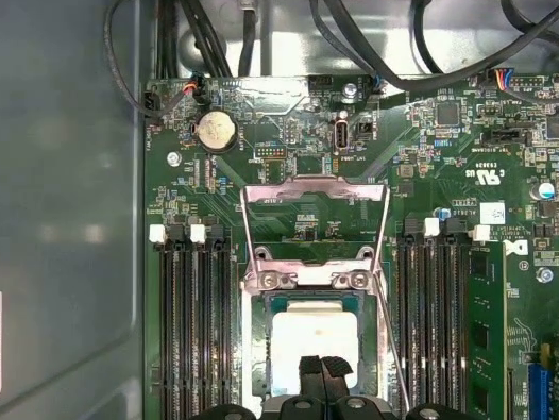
Operator: In this image, which is closer: point 503,22 or point 502,410?
Robot: point 502,410
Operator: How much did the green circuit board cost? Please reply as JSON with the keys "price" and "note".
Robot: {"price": null, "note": "The photo doesn't show what the board cost, so I can't tell."}
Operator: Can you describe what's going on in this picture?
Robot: A camera looks down on a green circuit board inside a metal case, with a processor socket in the middle and rows of memory slots on both sides. Dark cables run across the top, and a gripper with dark fingertips reaches in from the bottom edge over the pale processor.
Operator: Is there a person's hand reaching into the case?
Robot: No, there is no person's hand in view.
Operator: I'm checking: point 489,227 further than 31 centimeters from the camera? Write 1 for yes and 0 for no.
Robot: 0
